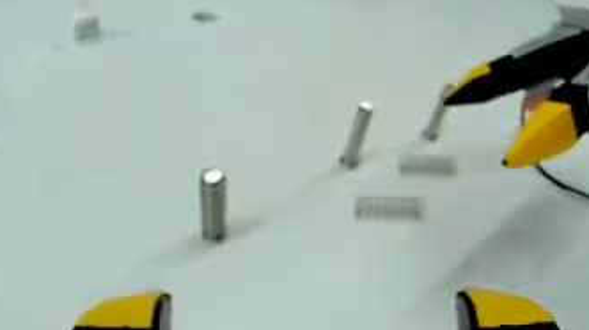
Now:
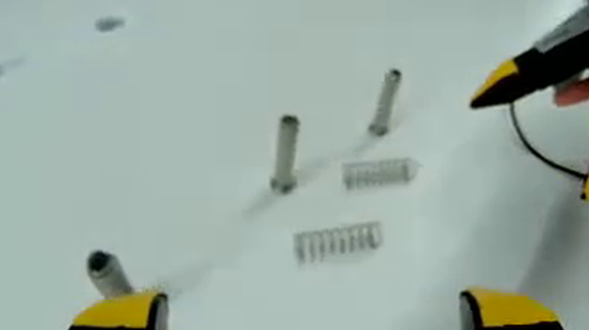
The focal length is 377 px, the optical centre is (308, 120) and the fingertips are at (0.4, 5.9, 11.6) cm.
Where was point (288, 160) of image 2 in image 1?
[357, 143]
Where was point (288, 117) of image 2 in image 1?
[362, 108]
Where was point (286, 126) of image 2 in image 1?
[360, 115]
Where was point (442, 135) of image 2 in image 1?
[481, 150]
